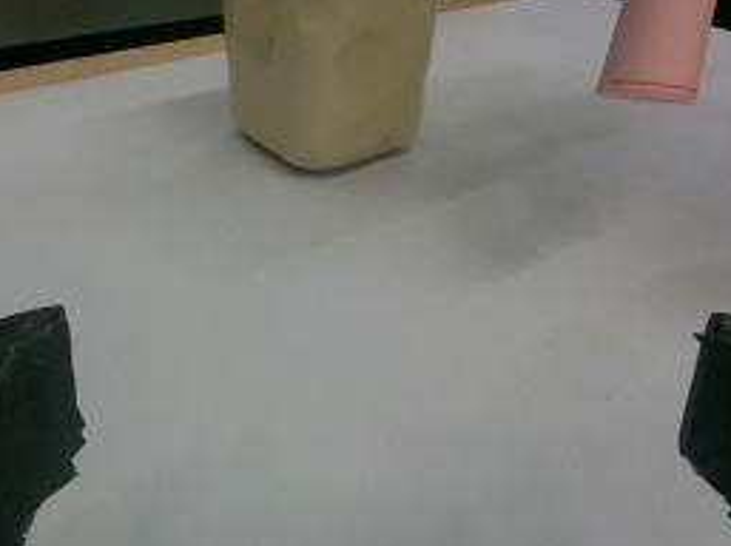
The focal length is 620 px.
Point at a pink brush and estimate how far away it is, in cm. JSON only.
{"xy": [661, 29], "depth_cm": 19.9}
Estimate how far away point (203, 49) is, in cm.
50.3
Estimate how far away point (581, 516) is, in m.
0.171
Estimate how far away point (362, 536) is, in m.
0.164
